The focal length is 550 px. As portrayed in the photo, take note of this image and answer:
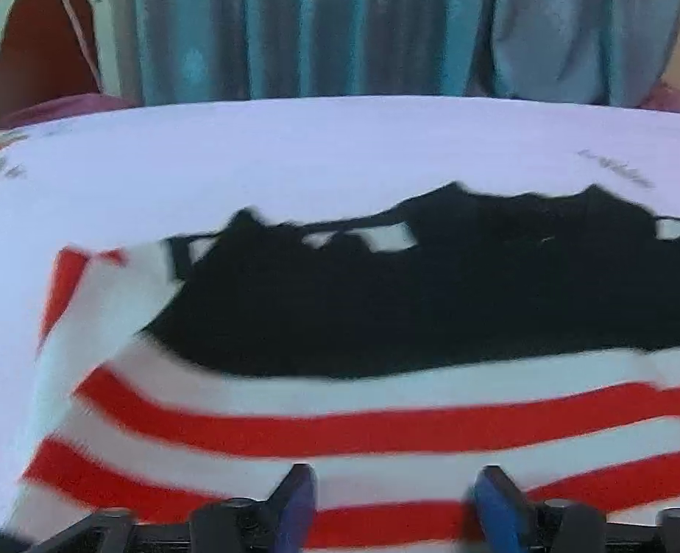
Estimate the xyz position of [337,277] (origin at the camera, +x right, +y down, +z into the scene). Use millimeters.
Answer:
(-1, 1, 251)

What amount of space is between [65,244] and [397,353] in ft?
0.71

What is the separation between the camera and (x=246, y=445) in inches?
6.84

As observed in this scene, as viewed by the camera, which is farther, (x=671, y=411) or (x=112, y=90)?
(x=112, y=90)

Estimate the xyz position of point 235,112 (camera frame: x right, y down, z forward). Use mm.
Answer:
(-91, -142, 455)

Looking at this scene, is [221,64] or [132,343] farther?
[221,64]

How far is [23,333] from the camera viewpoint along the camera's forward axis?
239 millimetres

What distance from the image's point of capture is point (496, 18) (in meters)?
1.30

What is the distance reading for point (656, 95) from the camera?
139.6 cm

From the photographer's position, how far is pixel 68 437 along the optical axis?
0.517ft

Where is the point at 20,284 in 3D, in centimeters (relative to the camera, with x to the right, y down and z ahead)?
(-18.0, -0.1, 27.1)

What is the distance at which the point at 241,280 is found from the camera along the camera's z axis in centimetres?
23.9

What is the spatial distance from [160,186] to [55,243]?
0.263 ft

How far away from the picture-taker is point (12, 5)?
1.25 meters

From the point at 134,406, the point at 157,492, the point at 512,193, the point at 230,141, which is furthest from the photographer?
the point at 230,141

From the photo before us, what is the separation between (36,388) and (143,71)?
143.5 cm

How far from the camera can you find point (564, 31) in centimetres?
129.6

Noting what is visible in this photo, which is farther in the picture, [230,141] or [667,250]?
[230,141]

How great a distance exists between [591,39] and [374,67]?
2.002 feet

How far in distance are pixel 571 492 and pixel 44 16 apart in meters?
1.69

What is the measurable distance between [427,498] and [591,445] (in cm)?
5.6

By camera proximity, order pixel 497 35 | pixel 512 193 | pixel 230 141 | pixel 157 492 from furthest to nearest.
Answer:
pixel 497 35 → pixel 230 141 → pixel 512 193 → pixel 157 492

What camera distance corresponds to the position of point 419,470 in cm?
15.9
